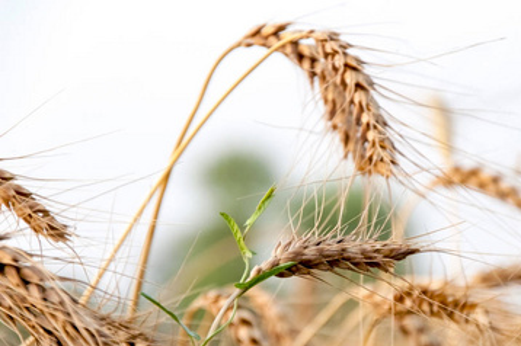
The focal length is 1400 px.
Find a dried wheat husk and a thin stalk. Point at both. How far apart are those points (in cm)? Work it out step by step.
Dried wheat husk: pixel (335, 255), depth ≈ 61.9 cm
Thin stalk: pixel (173, 160), depth ≈ 81.1 cm
Offset in the image plane ≈ 10.6 cm
Depth offset = 81.1 - 61.9 = 19.2 cm
Straight-line distance = √(offset in the image plane² + depth offset²) = √(10.6² + 19.2²) = 21.9 cm
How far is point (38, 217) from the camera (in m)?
0.653
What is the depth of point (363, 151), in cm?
76.6
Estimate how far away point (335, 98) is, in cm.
77.9
